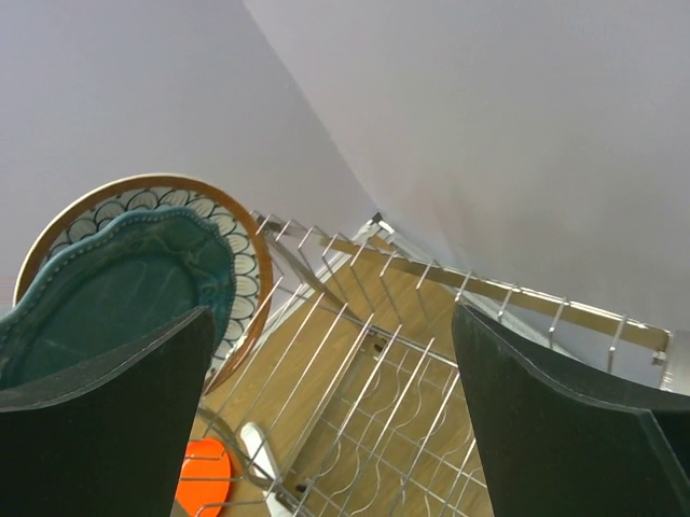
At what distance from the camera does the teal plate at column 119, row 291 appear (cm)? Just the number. 24.9
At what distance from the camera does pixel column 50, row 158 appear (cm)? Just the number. 53.0
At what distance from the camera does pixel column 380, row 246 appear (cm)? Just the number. 86.0
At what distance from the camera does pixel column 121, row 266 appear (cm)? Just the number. 24.6
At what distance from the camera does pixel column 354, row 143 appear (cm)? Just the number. 68.5
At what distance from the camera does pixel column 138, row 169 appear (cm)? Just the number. 60.0
